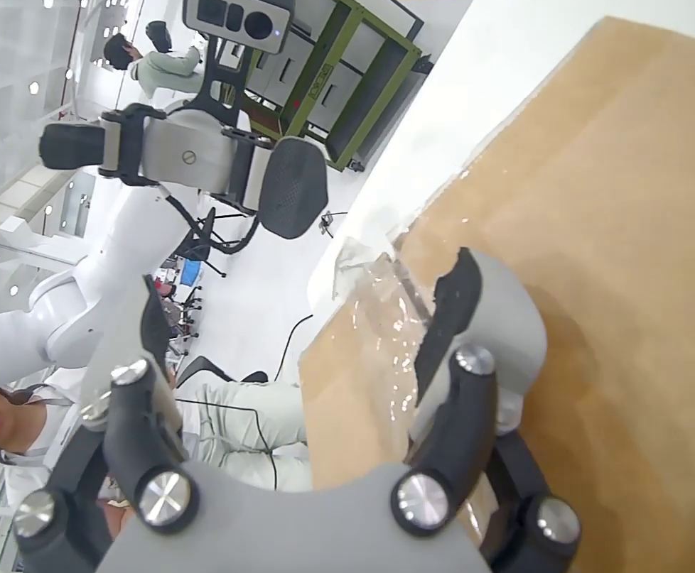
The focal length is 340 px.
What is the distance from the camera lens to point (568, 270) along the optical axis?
0.343 ft

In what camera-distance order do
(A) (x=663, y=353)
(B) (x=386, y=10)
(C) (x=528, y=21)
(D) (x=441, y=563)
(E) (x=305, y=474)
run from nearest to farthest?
(D) (x=441, y=563) < (A) (x=663, y=353) < (C) (x=528, y=21) < (E) (x=305, y=474) < (B) (x=386, y=10)

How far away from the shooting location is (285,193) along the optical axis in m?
0.20

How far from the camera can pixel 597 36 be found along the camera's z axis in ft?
0.37

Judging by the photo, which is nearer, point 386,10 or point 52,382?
point 52,382

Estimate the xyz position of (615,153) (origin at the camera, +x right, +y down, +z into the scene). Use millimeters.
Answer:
(79, -39, 102)

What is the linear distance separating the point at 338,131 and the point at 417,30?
0.61 metres

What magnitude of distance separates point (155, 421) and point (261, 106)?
2008mm

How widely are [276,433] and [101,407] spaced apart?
2.767ft

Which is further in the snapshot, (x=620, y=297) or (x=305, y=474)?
(x=305, y=474)

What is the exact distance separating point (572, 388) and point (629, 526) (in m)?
0.03

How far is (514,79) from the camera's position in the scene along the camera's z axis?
1.111 ft

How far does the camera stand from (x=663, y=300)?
85 mm

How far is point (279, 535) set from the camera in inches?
2.13

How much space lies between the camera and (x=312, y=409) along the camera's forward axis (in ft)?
0.70

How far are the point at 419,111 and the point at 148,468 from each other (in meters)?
0.50

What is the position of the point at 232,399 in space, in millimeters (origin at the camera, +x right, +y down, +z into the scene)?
(-318, 307, 894)

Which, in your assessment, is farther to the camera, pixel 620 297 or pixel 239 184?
pixel 239 184

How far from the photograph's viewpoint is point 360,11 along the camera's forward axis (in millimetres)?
1294

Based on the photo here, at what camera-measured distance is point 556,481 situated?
3.65 inches

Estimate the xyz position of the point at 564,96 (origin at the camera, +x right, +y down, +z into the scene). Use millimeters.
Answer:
(76, -67, 120)

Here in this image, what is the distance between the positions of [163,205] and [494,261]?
1.045 ft

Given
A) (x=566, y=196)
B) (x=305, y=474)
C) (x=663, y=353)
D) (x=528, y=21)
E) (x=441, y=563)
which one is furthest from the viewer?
(x=305, y=474)
